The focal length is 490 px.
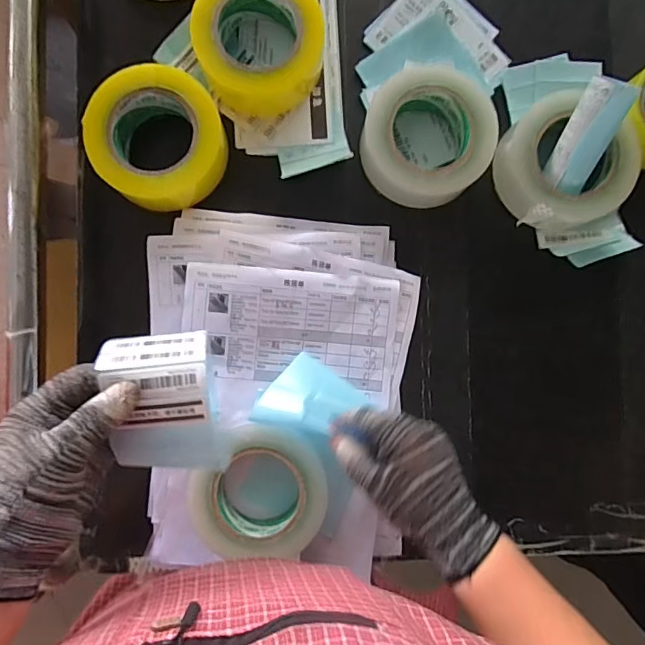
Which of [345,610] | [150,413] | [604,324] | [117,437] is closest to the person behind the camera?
[345,610]

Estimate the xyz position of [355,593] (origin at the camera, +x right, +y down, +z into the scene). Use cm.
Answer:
(2.2, 17.7, 31.8)

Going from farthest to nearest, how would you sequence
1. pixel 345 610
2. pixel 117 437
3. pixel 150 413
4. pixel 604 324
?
pixel 604 324 → pixel 117 437 → pixel 150 413 → pixel 345 610

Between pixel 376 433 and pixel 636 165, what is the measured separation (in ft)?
1.18

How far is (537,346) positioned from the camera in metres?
0.51

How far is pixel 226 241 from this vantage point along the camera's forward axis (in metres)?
0.48

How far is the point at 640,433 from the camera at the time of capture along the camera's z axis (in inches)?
20.20

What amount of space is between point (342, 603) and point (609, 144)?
456 mm

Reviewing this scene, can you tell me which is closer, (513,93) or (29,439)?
(29,439)

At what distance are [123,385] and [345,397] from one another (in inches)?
8.38

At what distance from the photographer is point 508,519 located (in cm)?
49.5

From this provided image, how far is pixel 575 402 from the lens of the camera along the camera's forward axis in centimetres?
51.4

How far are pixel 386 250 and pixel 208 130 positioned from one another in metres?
0.21

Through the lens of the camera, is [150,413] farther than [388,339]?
No

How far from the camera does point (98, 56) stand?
0.51 m

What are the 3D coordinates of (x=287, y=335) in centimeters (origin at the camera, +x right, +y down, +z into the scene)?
(-3.5, 1.3, 48.5)

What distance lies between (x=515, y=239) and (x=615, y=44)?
0.24m

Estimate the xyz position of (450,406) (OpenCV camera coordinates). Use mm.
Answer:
(130, 86, 495)

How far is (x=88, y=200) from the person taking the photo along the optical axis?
1.611ft

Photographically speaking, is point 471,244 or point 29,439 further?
point 471,244

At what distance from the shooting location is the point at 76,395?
0.32 m

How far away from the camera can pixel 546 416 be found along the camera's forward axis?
511 millimetres

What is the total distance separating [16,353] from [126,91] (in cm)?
25.2
